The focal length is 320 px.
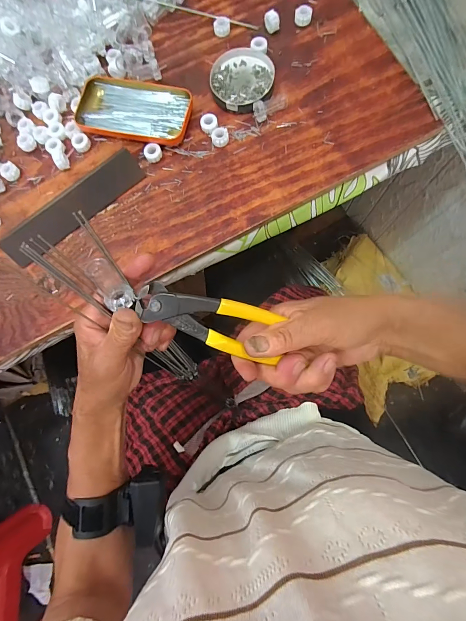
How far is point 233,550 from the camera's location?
21.7 centimetres

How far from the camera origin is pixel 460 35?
15.95 inches

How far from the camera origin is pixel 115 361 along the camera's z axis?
0.26 metres

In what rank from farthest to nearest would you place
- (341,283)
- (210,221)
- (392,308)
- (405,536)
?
(341,283) > (210,221) > (392,308) > (405,536)

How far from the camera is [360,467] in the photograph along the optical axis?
0.26 metres

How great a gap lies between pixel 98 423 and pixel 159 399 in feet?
0.63

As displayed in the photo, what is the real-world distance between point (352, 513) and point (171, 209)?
14.09 inches

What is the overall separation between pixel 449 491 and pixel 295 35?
0.54m

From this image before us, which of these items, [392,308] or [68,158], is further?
[68,158]

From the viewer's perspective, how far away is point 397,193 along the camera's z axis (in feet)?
2.76

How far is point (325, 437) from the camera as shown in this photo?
341 mm

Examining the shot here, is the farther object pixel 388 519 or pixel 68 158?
pixel 68 158

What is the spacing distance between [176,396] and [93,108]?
0.42 metres

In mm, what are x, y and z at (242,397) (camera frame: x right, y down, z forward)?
(15, 146, 526)

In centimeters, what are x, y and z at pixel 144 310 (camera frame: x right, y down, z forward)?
(-6.9, 0.0, 24.5)

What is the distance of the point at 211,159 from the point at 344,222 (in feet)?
2.77

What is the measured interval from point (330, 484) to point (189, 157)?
39.2cm

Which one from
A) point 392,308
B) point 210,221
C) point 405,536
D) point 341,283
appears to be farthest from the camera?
point 341,283

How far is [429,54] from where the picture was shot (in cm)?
40.8

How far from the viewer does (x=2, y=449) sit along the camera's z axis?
1.11 m

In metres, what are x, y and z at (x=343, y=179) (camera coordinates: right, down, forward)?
(0.137, -0.163, 0.392)

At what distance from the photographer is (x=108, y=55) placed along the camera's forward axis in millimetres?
426

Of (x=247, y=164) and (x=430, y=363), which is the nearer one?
(x=430, y=363)
